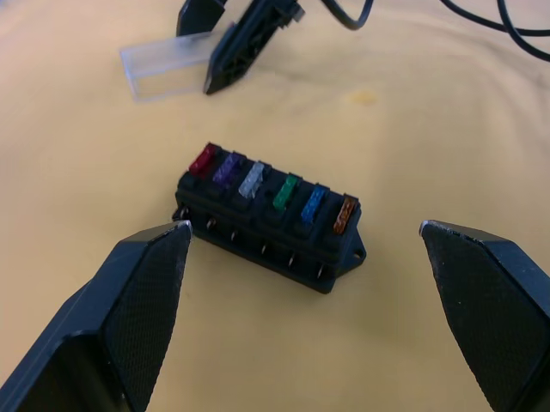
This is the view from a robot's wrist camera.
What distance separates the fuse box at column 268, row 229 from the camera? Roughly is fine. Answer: It's about 0.17 metres away.
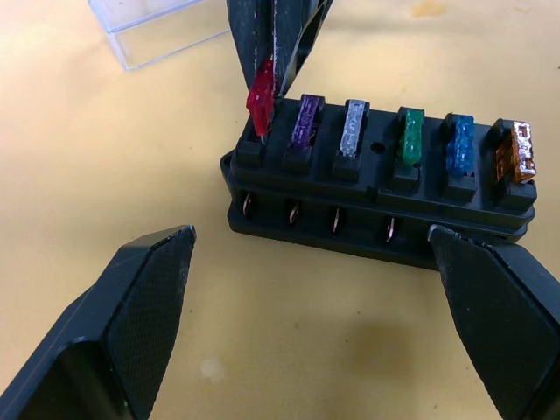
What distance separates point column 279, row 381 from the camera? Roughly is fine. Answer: It's about 0.10 metres away.
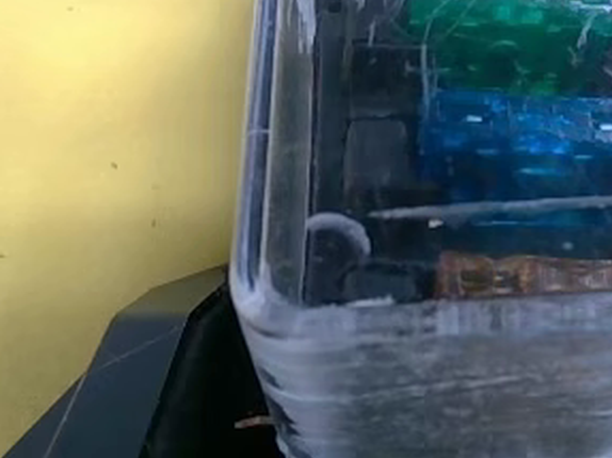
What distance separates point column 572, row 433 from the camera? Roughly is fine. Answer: It's about 0.06 metres away.
